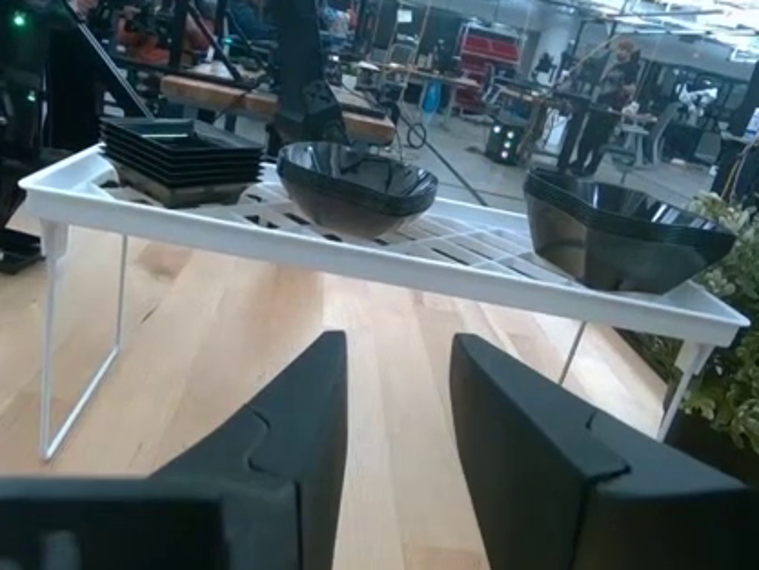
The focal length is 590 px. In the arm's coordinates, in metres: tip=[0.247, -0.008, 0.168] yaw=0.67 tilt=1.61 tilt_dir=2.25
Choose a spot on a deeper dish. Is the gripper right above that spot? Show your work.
Deeper dish: at (616, 230)
Spot straight below the gripper: below the picture
Gap right in the picture ≈ 0.122 m
Gap up in the picture ≈ 0.179 m
Picture right, in the arm's axes = (cos(yaw), sin(yaw)) = (cos(0.67), sin(0.67)) = (0.784, 0.621)
Picture up, in the arm's axes = (-sin(yaw), cos(yaw)) = (-0.621, 0.784)
Move = gap right · picture right + gap up · picture up = 0.122 · (0.784, 0.621) + 0.179 · (-0.621, 0.784) = (-0.016, 0.216) m
Goal = tip + move = (0.247, -0.008) + (-0.016, 0.216) = (0.231, 0.208) m
Length of the move = √((-0.016)² + 0.216²) = 0.217 m
Lined up (within 0.02 m)? 0.217 ≥ 0.02, so no
